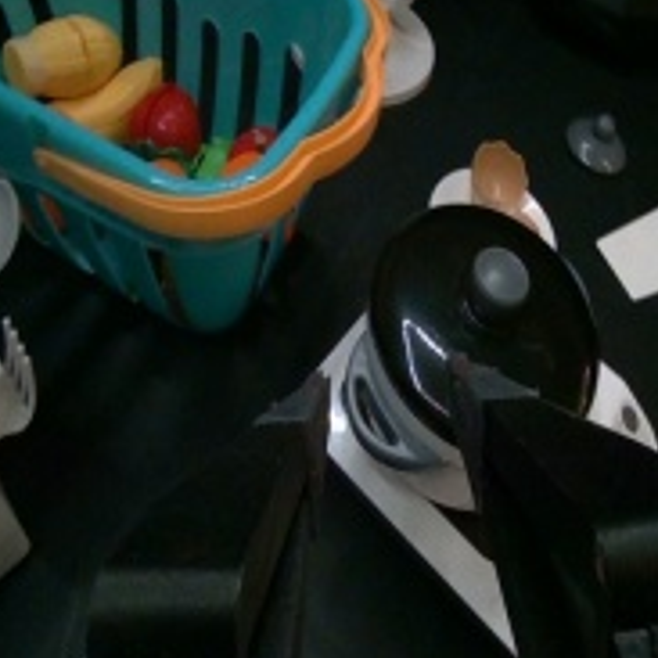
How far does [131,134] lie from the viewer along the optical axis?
1.200 ft

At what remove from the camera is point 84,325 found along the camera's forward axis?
331 mm

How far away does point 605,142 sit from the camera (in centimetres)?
44.1

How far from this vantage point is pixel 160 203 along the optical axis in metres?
0.231

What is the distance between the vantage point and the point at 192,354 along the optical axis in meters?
0.329

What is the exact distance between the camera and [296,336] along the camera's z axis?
340 mm

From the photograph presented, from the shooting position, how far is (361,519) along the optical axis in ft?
0.947

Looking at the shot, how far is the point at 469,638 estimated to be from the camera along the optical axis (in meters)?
0.267
